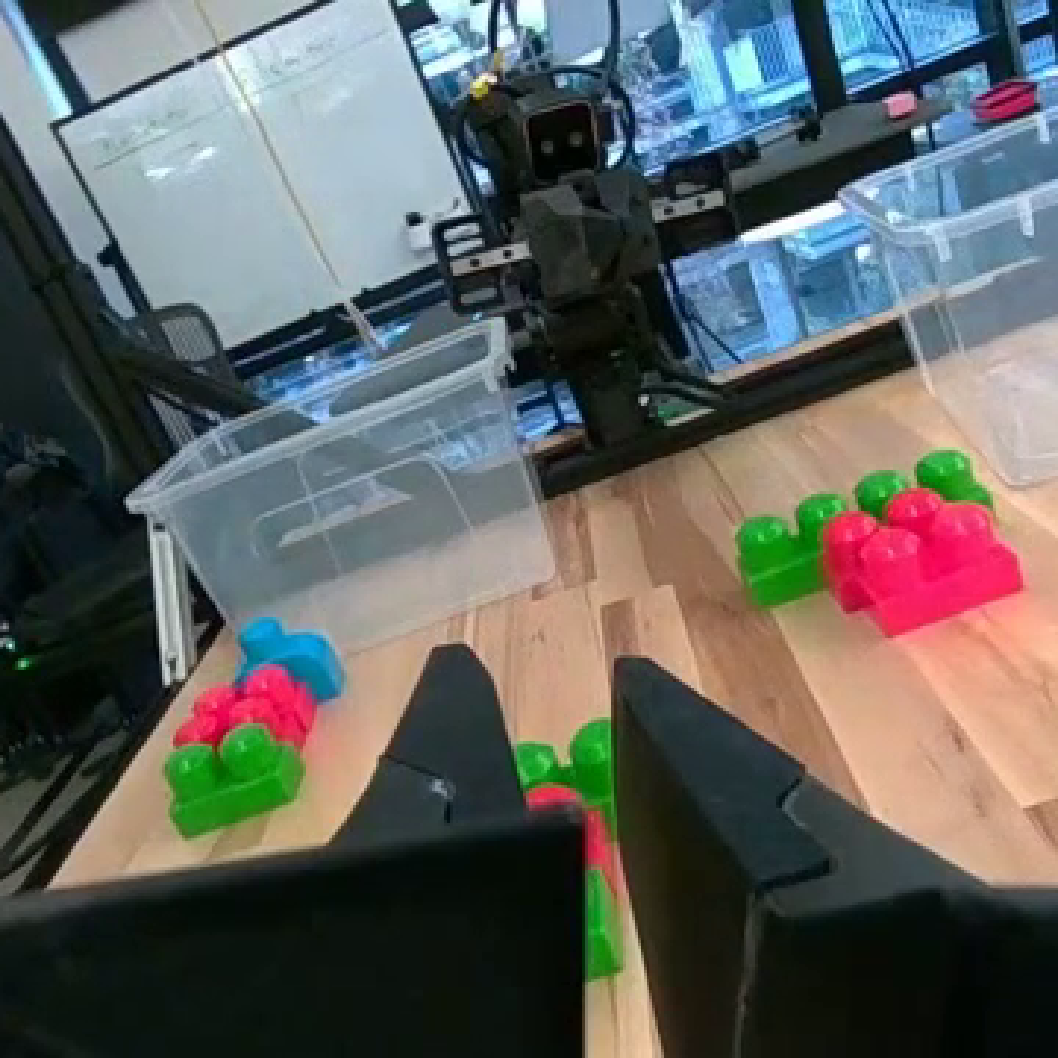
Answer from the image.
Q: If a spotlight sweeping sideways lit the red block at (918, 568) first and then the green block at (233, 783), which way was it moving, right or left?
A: left
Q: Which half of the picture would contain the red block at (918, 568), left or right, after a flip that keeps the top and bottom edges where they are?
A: left
